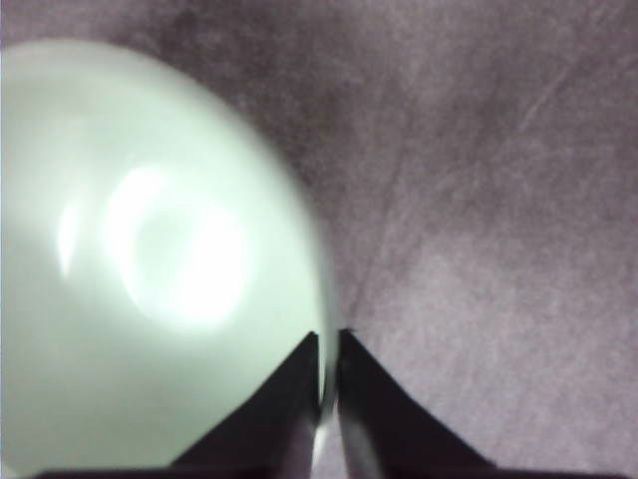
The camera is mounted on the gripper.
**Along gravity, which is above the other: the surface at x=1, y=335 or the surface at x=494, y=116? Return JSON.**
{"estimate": "surface at x=1, y=335"}

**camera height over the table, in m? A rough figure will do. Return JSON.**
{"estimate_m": 0.15}

